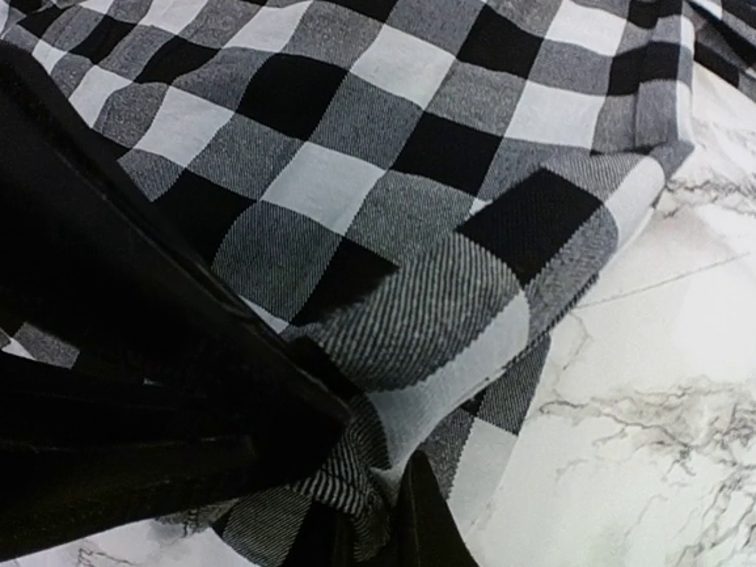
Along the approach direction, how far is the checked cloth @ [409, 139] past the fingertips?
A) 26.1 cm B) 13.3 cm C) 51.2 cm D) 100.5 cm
B
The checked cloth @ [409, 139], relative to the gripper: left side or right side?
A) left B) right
B
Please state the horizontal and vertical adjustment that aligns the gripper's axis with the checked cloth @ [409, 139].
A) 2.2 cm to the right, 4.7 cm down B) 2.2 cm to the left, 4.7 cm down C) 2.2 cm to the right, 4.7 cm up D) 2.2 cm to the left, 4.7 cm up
C
